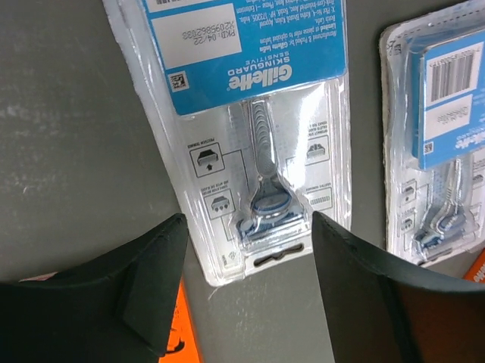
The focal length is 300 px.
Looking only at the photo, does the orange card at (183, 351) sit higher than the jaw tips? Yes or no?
no
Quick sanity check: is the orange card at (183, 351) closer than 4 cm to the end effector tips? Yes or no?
no
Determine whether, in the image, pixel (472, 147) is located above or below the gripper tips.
above
